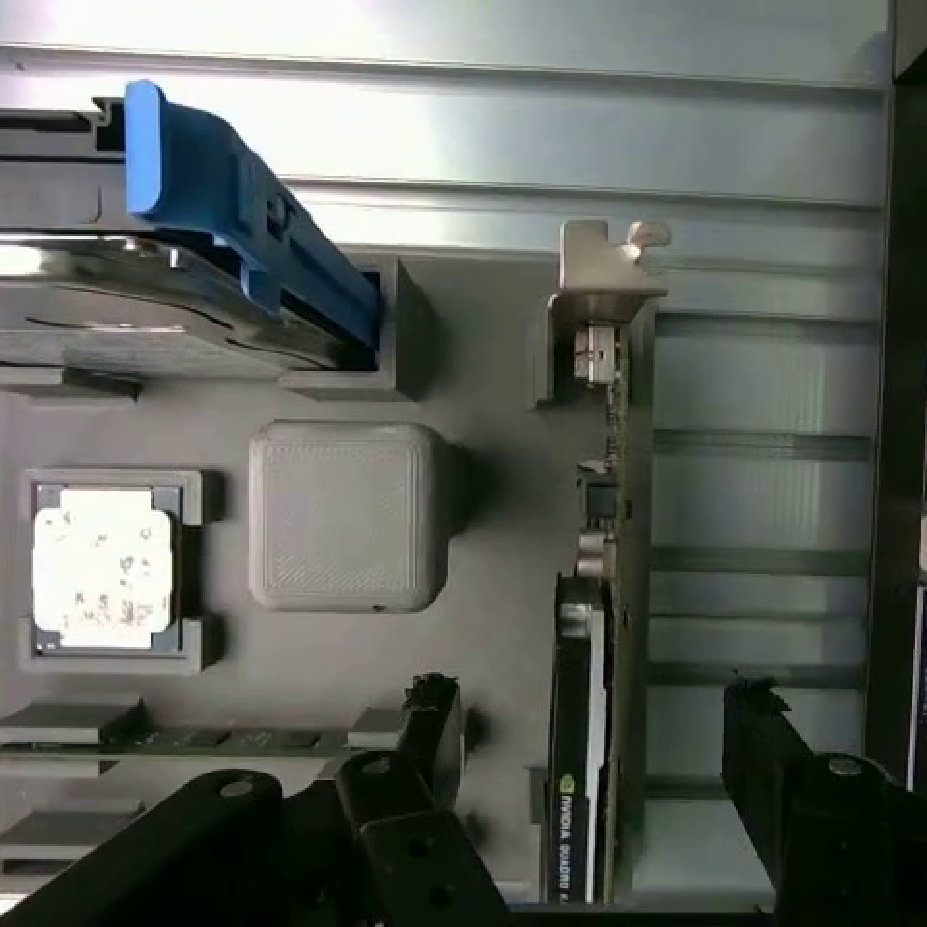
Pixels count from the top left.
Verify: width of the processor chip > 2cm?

yes

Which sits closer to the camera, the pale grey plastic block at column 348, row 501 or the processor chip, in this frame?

Going with the pale grey plastic block.

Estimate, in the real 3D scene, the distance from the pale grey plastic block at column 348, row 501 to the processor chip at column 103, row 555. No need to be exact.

approx 17cm

